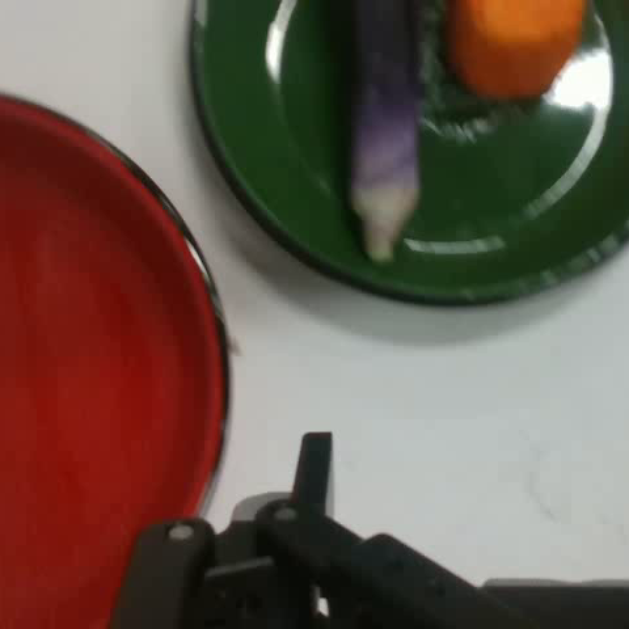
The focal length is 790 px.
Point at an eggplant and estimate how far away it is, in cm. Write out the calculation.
Pixel: (385, 134)
Endpoints: (354, 131), (417, 131)
Size in the image = 417 - 354 = 63 px
Physical size ≈ 2.7 cm
Depth = focal length * physical size / size in the image = 790 * 2.7 / 63 = 33.9 cm
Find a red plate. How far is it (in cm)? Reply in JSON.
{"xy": [91, 353], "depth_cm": 35.0}
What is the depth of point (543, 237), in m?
0.354
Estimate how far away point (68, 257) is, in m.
0.351
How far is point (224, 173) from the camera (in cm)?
33.1
